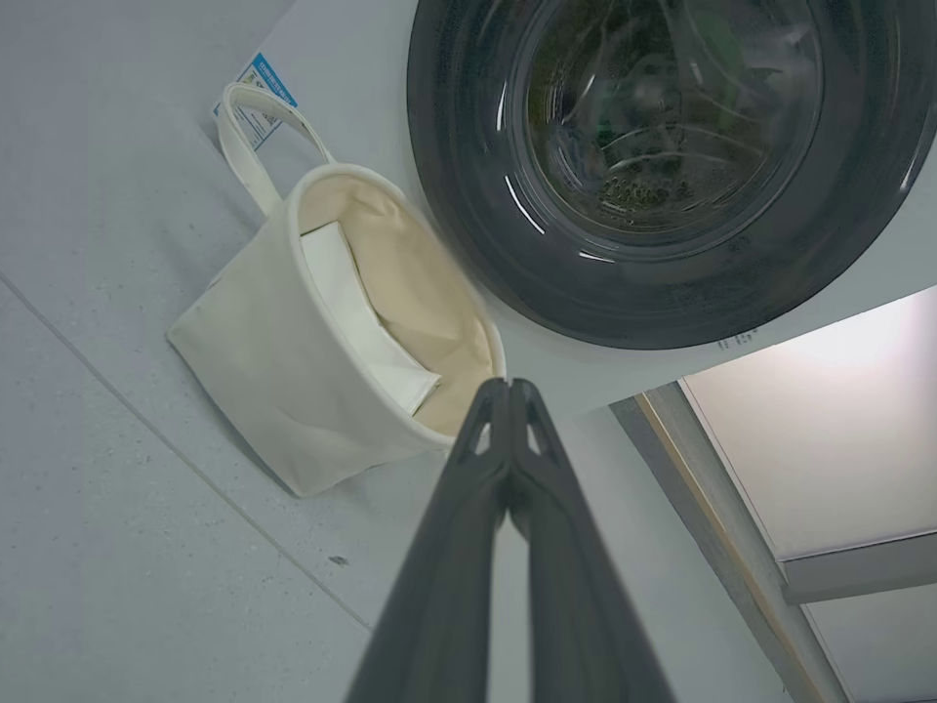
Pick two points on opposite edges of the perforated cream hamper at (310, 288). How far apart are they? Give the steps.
Actual size ≈ 28.9 cm
Edge pixels: (200, 379), (412, 205)
Apparent size = √((412 - 200)² + (379 - 205)²) = 274 px
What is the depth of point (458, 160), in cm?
50.9
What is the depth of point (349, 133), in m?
0.555
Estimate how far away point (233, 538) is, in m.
0.461
